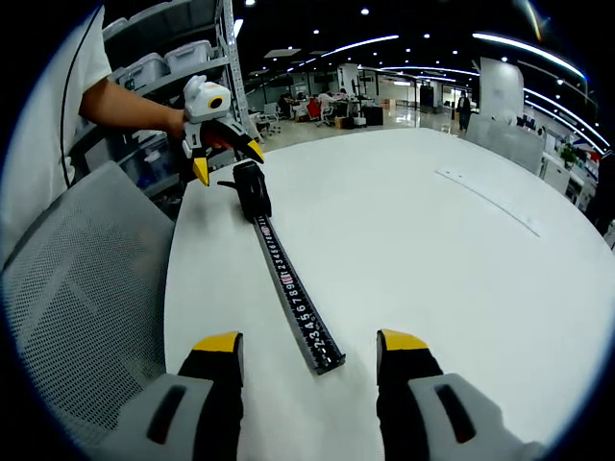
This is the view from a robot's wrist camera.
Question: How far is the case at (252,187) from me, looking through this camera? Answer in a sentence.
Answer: The camera is 0.290 m from the case at (252,187).

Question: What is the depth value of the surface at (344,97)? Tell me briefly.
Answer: Looks like 4.476 m.

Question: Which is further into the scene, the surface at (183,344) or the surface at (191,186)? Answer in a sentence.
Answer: The farther one is the surface at (191,186).

